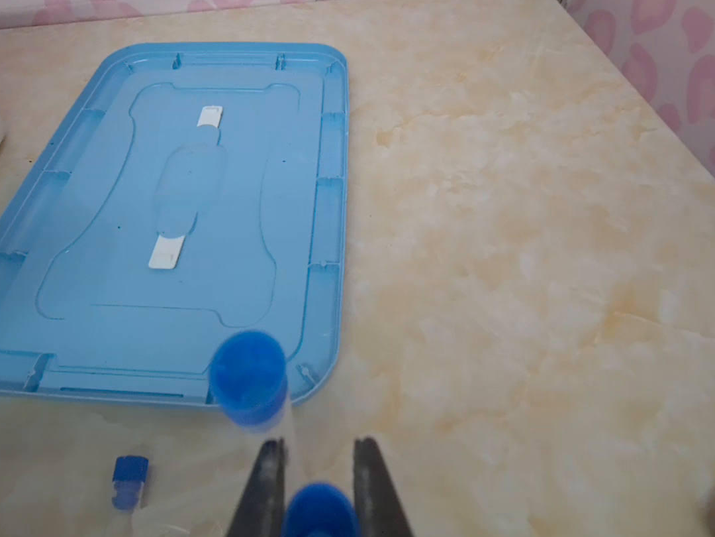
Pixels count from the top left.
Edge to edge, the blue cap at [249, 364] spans 1.6cm.
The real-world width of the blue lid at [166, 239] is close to 24.9cm.
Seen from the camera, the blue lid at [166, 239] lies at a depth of 31.4cm.
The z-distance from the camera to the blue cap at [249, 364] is 9.2cm.
